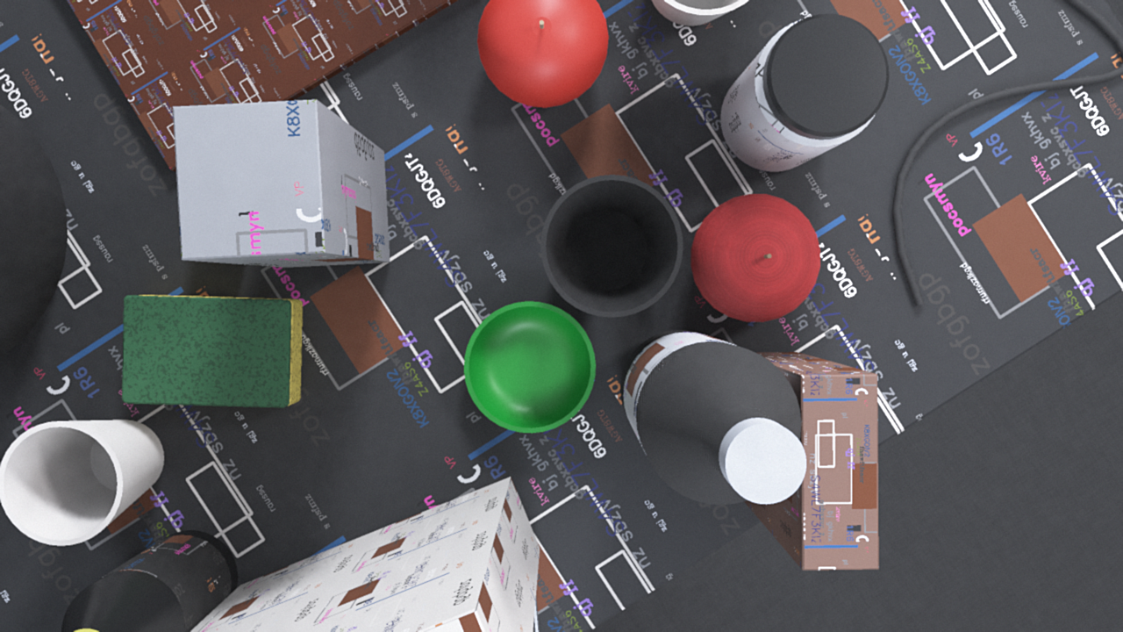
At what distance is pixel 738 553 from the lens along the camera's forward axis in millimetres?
1497

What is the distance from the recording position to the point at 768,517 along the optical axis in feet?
2.025

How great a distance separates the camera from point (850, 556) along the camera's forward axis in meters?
0.531

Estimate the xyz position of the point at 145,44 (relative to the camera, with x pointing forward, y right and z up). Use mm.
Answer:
(695, -261, 170)

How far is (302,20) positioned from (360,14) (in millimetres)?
36

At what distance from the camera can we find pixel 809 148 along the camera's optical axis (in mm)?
587

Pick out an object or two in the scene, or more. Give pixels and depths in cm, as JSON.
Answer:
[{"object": "bottle", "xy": [714, 419], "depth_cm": 46.3}, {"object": "box", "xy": [834, 468], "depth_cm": 53.0}]

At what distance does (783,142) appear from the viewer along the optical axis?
59.2 centimetres

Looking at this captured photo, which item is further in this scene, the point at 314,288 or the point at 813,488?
the point at 314,288

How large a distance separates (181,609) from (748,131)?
1.356ft

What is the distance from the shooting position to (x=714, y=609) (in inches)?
59.03

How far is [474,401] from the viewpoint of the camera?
69.0 centimetres

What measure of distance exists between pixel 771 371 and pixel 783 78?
15.1cm

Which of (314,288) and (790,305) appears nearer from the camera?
(790,305)

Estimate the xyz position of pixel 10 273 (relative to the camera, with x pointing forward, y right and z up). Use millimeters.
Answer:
(641, -318, 25)

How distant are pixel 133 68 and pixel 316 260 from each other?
8.01 inches

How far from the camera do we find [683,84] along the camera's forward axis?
70.6 centimetres

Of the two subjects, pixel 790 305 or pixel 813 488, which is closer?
pixel 813 488
